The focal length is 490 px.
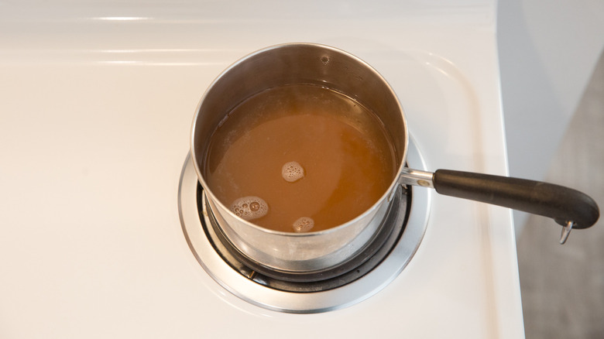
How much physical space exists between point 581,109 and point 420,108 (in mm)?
1168

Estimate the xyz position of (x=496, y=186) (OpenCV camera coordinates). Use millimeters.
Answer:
(172, 15, 432)

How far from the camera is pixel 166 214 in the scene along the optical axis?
1.76ft

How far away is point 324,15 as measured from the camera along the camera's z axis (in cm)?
61

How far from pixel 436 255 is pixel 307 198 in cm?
15

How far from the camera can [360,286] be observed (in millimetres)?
507

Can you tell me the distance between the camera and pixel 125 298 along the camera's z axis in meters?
0.50

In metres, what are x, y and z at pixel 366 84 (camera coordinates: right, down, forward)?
(0.07, -0.09, 0.54)

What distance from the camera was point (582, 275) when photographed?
1311mm

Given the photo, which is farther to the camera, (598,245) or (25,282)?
(598,245)

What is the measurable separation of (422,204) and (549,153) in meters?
0.51

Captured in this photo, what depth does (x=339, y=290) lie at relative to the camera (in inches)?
20.0

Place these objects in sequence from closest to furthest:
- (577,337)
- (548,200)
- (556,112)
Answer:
(548,200), (556,112), (577,337)

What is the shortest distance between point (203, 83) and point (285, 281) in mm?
260

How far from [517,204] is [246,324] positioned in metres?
0.28

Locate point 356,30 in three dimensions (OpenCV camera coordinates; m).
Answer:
(0.07, -0.18, 0.62)

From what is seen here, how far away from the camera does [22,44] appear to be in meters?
0.62

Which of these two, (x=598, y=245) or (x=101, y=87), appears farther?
(x=598, y=245)

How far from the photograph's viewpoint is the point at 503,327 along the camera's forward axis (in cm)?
48

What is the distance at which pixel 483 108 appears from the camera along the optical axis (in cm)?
57

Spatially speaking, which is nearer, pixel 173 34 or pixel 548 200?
pixel 548 200

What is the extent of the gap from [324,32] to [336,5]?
0.12 feet

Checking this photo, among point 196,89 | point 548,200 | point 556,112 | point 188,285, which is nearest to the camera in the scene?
point 548,200
